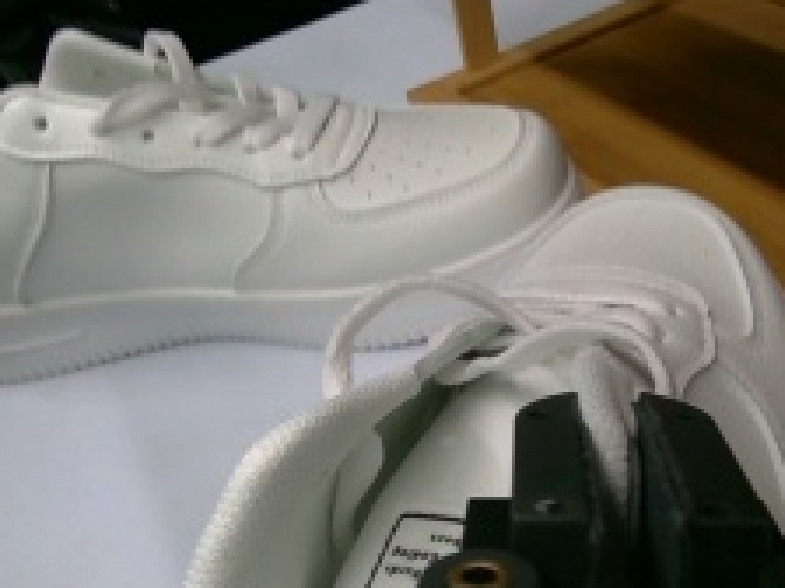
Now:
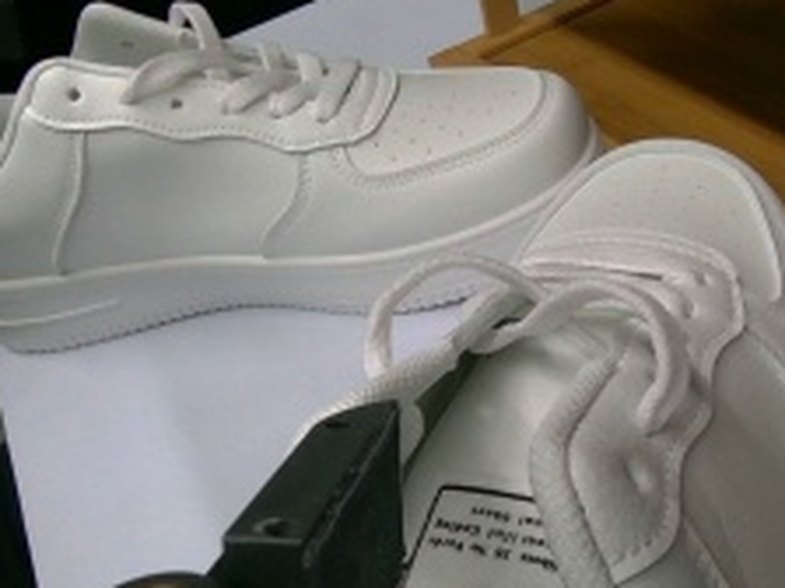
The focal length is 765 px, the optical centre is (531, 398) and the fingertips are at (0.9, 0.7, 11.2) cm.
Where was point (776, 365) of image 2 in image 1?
[746, 398]
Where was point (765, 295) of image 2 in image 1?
[737, 331]
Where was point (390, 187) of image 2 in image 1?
[366, 223]
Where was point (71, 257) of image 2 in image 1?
[34, 287]
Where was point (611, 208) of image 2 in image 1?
[587, 247]
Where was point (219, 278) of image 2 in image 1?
[187, 310]
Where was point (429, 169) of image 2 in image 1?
[405, 206]
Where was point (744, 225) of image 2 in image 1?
[718, 265]
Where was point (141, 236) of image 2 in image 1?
[108, 267]
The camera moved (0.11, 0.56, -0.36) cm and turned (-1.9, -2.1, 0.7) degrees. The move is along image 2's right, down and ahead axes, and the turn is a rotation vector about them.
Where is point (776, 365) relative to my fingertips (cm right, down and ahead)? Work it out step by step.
Match in image 1: (746, 398)
Lens distortion: small
Without the rotation = (746, 398) rotated by (1.9, 2.1, -0.7) degrees = (777, 370)
Parallax in y = 370 − 365 = 5 px, too small to triangulate
Estimated depth ≈ 17.0 cm
Right of the camera = (x − centre x) × depth ÷ focal length = (776 − 531) × 17.0 ÷ 765 = 5.4 cm
Down from the camera = (y − centre y) × depth ÷ focal length = (365 − 398) × 17.0 ÷ 765 = -0.7 cm
From the fingertips = (right, down, depth) − fingertips = (5.4, -0.7, 17.0) − (0.9, 0.7, 11.2) = (4.5, -1.4, 5.8) cm
Is that point where the fingertips would close? no
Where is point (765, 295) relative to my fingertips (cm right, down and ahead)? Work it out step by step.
Match in image 1: (737, 331)
Lens distortion: small
Without the rotation = (737, 331) rotated by (1.9, 2.1, -0.7) degrees = (767, 302)
Parallax in y = 302 − 295 = 7 px, too small to triangulate
Estimated depth ≈ 18.4 cm
Right of the camera = (x − centre x) × depth ÷ focal length = (765 − 531) × 18.4 ÷ 765 = 5.6 cm
Down from the camera = (y − centre y) × depth ÷ focal length = (295 − 398) × 18.4 ÷ 765 = -2.5 cm
From the fingertips = (right, down, depth) − fingertips = (5.6, -2.5, 18.4) − (0.9, 0.7, 11.2) = (4.7, -3.2, 7.2) cm
Is that point where the fingertips would close? no
